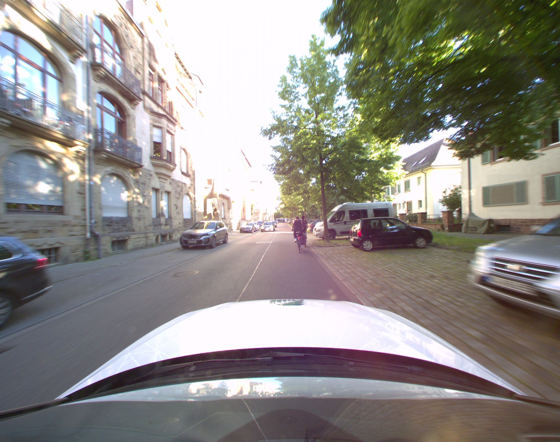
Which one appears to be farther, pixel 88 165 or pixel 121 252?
pixel 121 252

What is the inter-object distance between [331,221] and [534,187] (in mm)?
10789

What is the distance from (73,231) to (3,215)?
2.07 meters

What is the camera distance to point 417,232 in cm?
911

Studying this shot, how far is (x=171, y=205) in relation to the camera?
49.8 feet

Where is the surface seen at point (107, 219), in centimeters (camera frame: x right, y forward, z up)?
(-810, 962, 2)

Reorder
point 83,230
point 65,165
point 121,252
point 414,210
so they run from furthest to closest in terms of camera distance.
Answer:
point 414,210 → point 121,252 → point 83,230 → point 65,165

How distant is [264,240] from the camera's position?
15159mm

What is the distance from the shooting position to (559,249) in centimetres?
246

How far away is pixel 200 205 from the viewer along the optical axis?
66.7 feet

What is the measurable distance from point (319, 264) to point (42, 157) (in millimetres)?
10279

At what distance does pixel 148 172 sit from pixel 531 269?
50.7 ft

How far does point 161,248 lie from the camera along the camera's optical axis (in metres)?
12.0

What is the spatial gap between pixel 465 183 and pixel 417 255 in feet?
41.3

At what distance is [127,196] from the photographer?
11163mm

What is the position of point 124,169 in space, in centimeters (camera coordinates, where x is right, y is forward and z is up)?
(-819, 1076, 255)

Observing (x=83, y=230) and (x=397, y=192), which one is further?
(x=397, y=192)

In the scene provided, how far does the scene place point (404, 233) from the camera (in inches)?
356

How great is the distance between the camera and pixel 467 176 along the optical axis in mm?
15336

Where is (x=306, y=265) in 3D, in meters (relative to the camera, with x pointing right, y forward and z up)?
(0.74, 6.99, -1.50)

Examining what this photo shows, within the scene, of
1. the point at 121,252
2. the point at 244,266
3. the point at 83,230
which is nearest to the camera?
the point at 244,266

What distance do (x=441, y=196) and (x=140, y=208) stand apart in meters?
26.9
